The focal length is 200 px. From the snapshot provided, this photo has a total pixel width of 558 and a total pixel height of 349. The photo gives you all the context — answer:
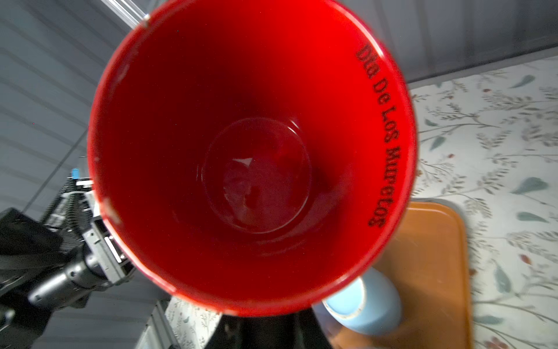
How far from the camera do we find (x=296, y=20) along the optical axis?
0.223 ft

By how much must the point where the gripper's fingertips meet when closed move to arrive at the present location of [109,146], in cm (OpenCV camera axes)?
(-5.1, -5.8, -3.1)

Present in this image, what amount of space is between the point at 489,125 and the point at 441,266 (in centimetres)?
21.9

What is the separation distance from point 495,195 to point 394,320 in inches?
8.12

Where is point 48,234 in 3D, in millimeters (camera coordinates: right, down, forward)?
(-261, 72, 231)

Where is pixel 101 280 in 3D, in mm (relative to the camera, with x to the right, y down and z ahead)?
(-201, 124, 234)

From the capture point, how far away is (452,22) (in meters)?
0.335

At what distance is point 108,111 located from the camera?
63mm

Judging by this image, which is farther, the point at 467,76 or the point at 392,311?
the point at 467,76

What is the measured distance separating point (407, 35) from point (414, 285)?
41.3 cm

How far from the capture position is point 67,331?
54.7 centimetres

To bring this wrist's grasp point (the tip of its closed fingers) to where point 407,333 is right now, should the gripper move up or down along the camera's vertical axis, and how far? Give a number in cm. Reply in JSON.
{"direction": "down", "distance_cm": 14.9}

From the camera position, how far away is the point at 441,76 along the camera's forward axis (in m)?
0.401

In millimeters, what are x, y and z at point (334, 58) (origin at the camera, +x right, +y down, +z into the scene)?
(24, -38, 71)

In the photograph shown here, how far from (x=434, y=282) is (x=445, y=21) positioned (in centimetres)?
39.8

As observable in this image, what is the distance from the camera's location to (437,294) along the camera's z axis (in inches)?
9.96

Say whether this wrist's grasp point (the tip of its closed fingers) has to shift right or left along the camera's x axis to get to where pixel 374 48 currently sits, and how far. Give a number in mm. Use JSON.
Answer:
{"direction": "right", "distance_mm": 35}

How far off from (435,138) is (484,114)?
68 mm

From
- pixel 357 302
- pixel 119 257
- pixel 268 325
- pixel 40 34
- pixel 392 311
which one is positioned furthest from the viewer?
pixel 40 34

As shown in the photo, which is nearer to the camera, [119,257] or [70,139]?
[119,257]

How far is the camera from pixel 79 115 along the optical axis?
21.38 inches

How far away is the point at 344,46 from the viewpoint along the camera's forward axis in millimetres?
68

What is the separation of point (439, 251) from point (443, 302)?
2.32 inches

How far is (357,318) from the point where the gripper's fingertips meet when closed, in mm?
187

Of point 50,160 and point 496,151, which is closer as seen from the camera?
point 496,151

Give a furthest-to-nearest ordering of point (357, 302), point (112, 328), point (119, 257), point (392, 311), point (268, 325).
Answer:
point (112, 328), point (392, 311), point (357, 302), point (119, 257), point (268, 325)

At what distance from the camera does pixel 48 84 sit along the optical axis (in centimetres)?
50.3
